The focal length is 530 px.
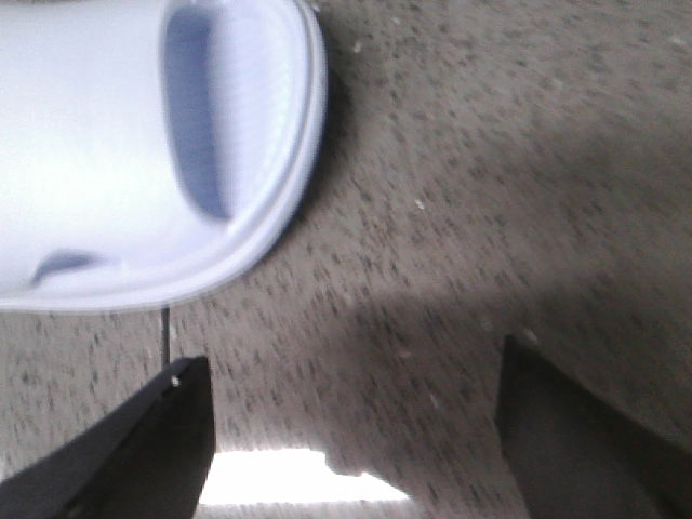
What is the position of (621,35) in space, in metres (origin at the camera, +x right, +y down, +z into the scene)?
(0.094, -0.072, 0.181)

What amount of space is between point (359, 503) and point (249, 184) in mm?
108

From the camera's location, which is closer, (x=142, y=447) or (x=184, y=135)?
(x=142, y=447)

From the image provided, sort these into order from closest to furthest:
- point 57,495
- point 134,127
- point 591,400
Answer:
point 57,495 < point 591,400 < point 134,127

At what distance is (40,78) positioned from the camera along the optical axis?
0.163m

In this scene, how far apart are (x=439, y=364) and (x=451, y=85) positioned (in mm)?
97

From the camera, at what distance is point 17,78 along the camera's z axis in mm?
163

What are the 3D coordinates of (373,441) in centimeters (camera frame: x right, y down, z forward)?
(1.0, 6.3, 17.3)

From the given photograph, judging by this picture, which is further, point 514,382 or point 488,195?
point 488,195

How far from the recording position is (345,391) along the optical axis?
0.178m

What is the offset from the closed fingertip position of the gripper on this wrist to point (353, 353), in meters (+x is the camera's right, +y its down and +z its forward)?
(0.000, 0.004, 0.063)

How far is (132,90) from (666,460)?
0.528 feet

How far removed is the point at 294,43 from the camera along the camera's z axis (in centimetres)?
17.0

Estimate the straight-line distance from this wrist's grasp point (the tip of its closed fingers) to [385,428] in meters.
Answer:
0.064

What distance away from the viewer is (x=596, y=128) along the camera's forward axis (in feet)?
0.580

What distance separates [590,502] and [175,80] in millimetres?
158

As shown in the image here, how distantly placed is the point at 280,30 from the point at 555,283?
12.0 cm

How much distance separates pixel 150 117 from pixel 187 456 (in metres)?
0.105

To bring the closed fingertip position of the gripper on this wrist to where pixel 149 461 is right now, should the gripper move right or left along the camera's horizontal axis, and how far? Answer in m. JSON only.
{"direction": "left", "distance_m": 0.034}

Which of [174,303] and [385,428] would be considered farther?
[174,303]

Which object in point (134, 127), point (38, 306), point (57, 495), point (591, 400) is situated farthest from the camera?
point (38, 306)

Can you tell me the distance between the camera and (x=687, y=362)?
0.158 meters

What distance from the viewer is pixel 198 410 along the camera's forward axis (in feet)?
0.348

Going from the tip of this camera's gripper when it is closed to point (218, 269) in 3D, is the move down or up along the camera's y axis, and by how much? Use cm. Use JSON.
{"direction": "up", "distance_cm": 2.4}

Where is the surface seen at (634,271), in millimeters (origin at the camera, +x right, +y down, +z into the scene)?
(90, 8, 166)

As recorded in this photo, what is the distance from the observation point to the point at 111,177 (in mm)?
164

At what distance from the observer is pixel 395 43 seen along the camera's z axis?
19.9 cm
